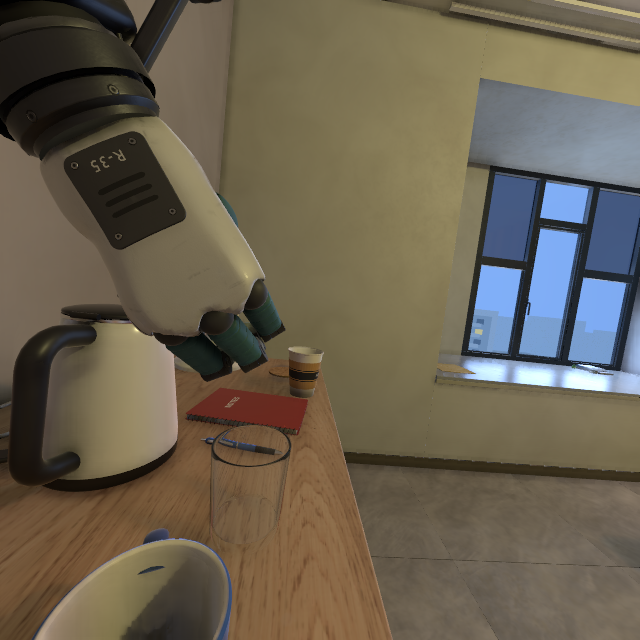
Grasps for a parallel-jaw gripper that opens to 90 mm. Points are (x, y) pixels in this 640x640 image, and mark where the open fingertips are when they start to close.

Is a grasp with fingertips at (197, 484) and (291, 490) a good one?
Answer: Yes

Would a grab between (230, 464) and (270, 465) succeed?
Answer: No

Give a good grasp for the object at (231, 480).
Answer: [[203, 471], [292, 470]]

